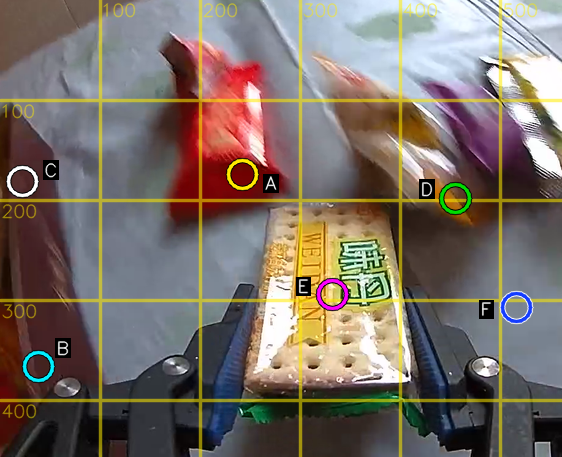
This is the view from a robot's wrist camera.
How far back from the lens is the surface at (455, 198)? The depth is 13.7 cm.
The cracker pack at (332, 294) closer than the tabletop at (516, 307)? Yes
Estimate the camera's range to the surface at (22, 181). Depth: 17.9 cm.
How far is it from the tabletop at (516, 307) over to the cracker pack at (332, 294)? Approximately 8.9 cm.
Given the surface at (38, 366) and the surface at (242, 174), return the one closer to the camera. Pretty sure it's the surface at (38, 366).
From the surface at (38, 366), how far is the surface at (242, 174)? roughly 12.9 cm
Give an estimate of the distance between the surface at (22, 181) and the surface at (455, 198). Around 22.4 cm.
